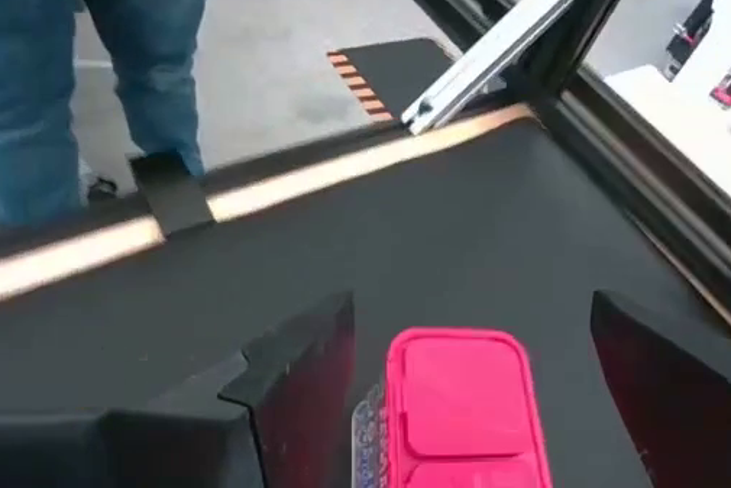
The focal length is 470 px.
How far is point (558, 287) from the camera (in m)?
0.280
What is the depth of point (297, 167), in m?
0.281
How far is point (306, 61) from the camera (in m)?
1.590
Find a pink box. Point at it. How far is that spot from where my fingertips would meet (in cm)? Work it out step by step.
Where the fingertips would meet: at (474, 309), depth ≈ 10.9 cm
Pink box: at (455, 400), depth ≈ 13.7 cm
Forward = object depth − fingertip depth = 13.7 − 10.9 = 2.8 cm
Right of the fingertips ≈ -0.3 cm
Down from the fingertips ≈ 3.1 cm
Distance = √(forward² + right² + down²) = √(2.8² + (-0.3)² + 3.1²) = 4.2 cm
